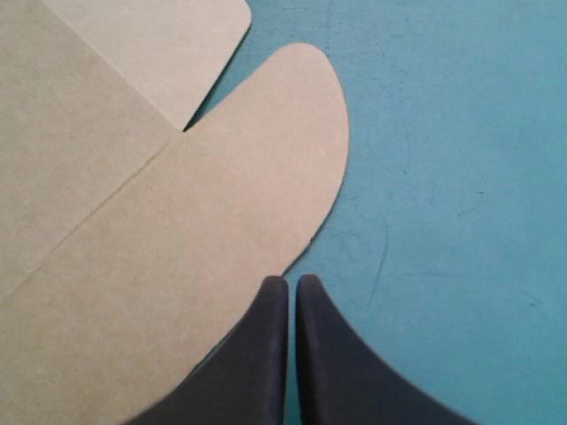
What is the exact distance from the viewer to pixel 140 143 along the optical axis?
262mm

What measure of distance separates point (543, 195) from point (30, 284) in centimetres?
28.0

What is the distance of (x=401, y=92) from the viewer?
27.1cm

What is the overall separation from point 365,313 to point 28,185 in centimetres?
19.9

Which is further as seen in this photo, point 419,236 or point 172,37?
point 172,37

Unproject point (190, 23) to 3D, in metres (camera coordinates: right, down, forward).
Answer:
(-0.061, -0.126, 0.288)

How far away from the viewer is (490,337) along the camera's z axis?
0.224 meters

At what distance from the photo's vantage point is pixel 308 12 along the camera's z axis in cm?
29.1

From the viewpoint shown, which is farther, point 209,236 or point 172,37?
point 172,37

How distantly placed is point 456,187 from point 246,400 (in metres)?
0.214

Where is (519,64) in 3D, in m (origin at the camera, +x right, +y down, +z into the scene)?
(0.148, -0.093, 0.275)

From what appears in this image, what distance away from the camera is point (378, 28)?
0.286m

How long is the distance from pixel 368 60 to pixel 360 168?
2.99 inches

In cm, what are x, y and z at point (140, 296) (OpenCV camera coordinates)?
(-7.5, 4.4, 23.2)

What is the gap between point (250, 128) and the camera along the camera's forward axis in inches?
10.33

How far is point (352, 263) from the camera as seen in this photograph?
0.237 metres

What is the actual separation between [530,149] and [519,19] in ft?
0.314

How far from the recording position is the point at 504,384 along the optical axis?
0.216m

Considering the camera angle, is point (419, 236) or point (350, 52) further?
point (350, 52)

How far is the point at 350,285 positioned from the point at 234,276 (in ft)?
0.201

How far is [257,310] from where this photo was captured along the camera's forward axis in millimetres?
99
